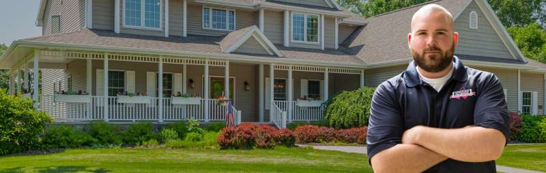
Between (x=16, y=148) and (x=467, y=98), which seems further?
(x=16, y=148)

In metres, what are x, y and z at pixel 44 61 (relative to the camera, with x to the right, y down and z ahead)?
(-8.75, -0.97, 21.64)

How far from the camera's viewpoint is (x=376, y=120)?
89.4 inches

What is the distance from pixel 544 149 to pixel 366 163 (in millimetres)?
8301

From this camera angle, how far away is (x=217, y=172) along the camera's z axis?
9625 mm

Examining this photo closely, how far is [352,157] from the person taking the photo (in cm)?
1312

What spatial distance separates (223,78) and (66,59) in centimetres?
588

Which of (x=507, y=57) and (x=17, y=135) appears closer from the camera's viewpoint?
(x=17, y=135)

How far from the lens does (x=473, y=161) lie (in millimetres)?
2072

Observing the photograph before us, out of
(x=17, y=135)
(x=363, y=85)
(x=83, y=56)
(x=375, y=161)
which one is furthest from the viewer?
(x=363, y=85)

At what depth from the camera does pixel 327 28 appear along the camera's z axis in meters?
25.1

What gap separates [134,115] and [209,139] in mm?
3962

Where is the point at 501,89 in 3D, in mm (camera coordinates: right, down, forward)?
(902, 11, 2230)

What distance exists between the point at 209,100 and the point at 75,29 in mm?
6313

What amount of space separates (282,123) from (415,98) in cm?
1753

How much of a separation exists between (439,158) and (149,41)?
1780 centimetres

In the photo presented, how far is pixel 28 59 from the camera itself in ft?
61.3

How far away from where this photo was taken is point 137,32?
66.0 feet

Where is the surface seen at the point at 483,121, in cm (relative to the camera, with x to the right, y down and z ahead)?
(78, 13, 208)

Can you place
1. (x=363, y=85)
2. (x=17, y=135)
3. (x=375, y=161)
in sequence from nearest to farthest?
(x=375, y=161) → (x=17, y=135) → (x=363, y=85)

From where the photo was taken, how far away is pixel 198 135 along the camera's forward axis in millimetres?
16859

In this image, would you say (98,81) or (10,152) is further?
(98,81)

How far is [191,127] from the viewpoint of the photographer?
57.5 feet
